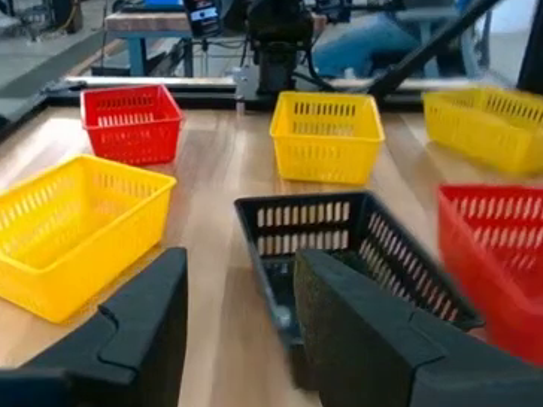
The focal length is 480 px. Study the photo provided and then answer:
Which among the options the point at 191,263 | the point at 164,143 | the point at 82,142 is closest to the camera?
the point at 191,263

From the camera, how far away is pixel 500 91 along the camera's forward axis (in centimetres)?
66.4

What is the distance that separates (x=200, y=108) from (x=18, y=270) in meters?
0.514

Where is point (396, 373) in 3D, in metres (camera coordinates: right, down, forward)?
(0.016, 0.022, 0.067)

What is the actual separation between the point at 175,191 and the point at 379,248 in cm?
22.7

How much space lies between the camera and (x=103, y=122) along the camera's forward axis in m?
0.641

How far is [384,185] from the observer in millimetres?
541

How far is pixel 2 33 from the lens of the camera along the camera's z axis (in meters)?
4.447

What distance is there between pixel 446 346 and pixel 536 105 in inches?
25.65

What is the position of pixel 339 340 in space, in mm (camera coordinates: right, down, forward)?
(11, 23, 84)

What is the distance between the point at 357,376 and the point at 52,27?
15.872 feet

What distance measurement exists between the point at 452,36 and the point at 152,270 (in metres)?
0.720

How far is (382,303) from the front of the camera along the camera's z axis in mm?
81

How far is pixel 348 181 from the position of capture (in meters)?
0.544

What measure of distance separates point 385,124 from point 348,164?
0.208 meters

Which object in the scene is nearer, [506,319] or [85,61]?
[506,319]

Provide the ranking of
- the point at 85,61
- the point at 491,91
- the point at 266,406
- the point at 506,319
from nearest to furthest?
1. the point at 266,406
2. the point at 506,319
3. the point at 491,91
4. the point at 85,61

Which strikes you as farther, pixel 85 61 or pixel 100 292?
pixel 85 61

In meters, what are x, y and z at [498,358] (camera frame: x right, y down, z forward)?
(0.028, 0.019, 0.066)

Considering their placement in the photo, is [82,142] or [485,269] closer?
[485,269]

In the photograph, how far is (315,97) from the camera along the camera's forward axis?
63.8 centimetres

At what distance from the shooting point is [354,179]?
543mm

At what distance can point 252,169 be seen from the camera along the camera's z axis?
564mm
